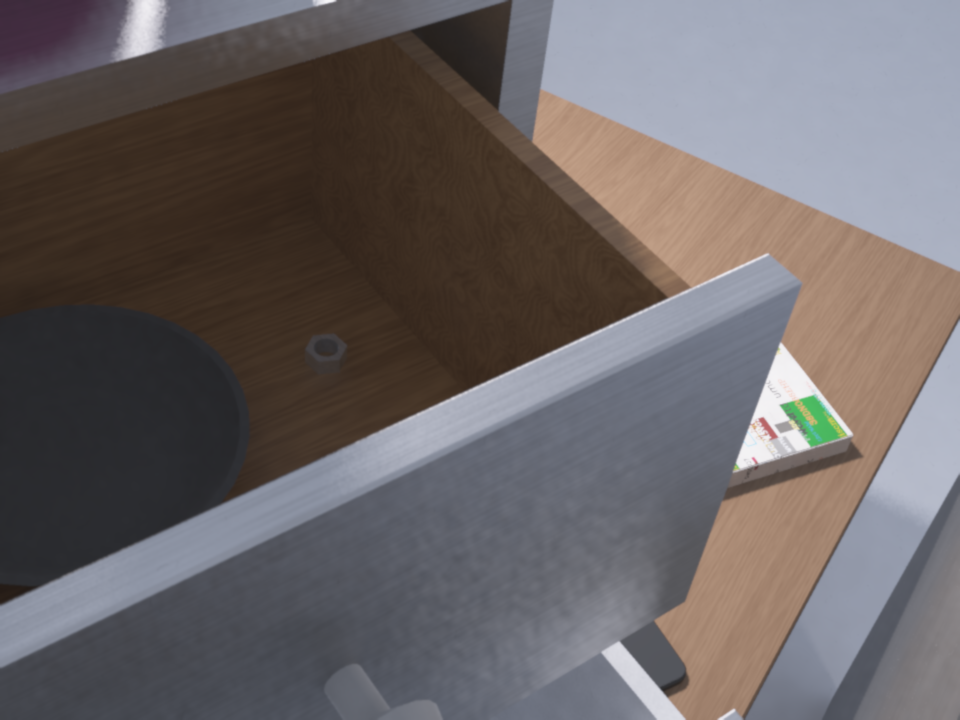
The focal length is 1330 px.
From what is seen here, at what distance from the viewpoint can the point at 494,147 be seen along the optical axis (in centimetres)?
39.0

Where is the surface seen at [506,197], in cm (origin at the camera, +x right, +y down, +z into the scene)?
(0.8, -4.8, 39.5)

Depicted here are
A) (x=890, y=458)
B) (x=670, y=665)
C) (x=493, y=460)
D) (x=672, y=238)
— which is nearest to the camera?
(x=493, y=460)

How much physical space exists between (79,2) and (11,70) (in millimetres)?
33

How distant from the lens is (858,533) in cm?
203.0

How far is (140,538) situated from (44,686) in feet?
0.545

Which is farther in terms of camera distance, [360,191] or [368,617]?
[360,191]

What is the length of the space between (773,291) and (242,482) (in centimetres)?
19.5

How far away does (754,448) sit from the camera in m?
1.092

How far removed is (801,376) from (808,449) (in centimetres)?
8.3

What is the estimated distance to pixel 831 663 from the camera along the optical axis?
1.865 meters

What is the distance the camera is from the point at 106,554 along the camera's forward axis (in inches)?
15.71

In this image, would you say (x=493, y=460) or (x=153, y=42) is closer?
(x=493, y=460)

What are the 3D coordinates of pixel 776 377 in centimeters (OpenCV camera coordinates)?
(25.7, 1.5, 115.1)

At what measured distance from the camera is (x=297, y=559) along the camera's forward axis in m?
0.263

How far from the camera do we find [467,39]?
41.4 centimetres

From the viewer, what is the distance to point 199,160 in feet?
1.540
